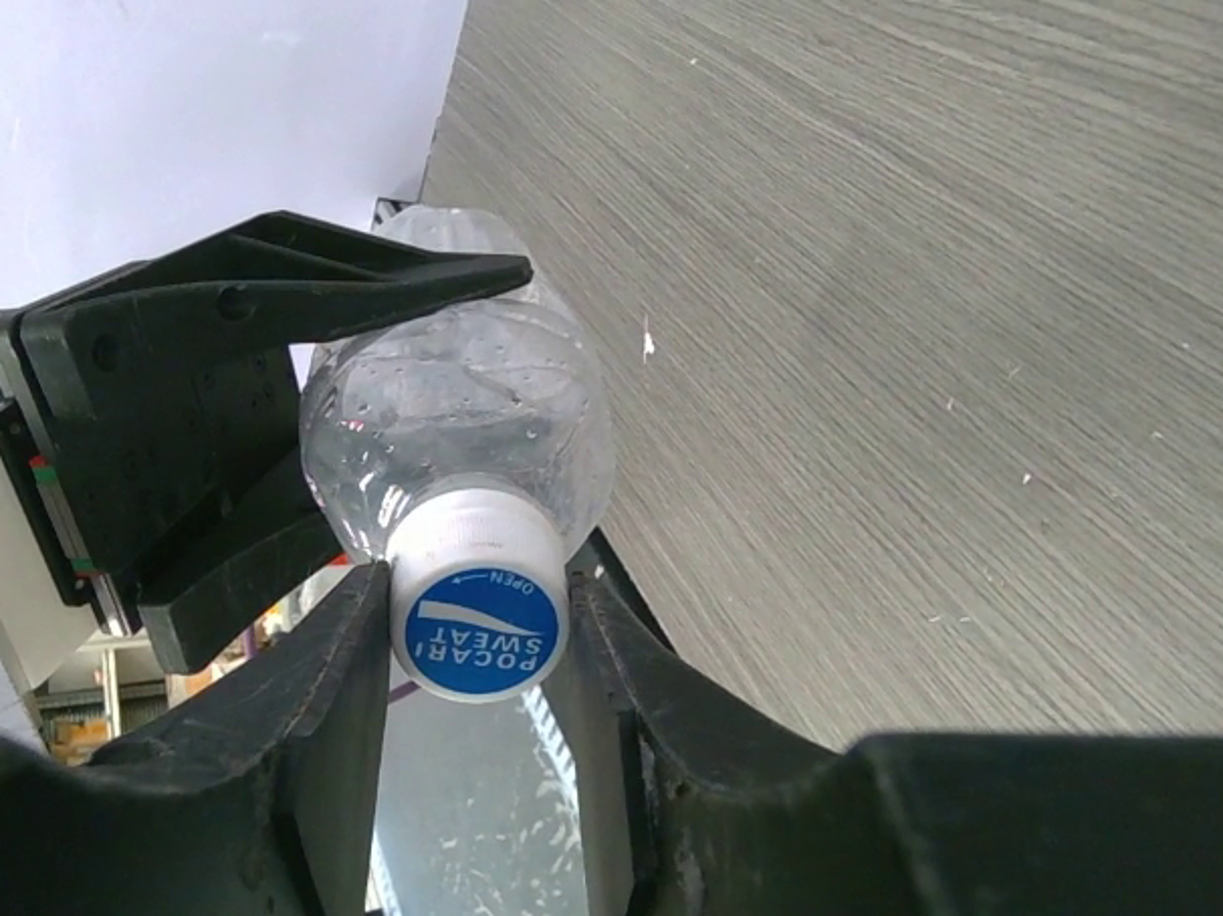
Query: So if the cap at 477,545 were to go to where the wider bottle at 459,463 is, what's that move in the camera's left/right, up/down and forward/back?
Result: 0.4 cm to the left / 1.4 cm up / 3.4 cm forward.
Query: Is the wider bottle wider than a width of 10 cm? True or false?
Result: False.
